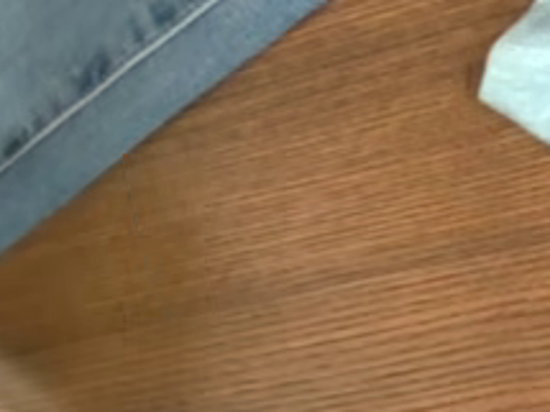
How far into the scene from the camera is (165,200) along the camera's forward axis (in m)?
0.26

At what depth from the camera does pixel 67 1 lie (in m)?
0.27

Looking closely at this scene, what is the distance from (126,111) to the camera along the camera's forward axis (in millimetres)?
267

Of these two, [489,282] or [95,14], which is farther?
[95,14]

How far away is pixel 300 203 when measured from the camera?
24.8 centimetres

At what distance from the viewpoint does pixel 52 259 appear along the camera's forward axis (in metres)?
0.28

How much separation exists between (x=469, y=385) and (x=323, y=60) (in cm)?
10.3

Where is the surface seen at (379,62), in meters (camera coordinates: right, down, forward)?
(0.030, -0.040, 0.242)

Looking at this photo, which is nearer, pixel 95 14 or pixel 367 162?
pixel 367 162

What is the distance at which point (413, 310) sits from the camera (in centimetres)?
23.7

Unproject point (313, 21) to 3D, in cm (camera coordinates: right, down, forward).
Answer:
(1.1, -5.3, 24.8)

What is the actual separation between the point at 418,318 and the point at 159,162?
9.3cm

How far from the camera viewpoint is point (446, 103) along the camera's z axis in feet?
0.77

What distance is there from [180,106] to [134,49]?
2.4 centimetres

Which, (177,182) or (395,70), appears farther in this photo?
(177,182)

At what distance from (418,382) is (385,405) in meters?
0.01

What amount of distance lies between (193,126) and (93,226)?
4.7 centimetres

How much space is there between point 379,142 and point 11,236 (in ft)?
0.42

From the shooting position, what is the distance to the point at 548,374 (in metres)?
0.22

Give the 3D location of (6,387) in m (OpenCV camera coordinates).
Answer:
(-0.092, 0.062, 0.279)

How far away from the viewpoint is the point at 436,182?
0.24 meters
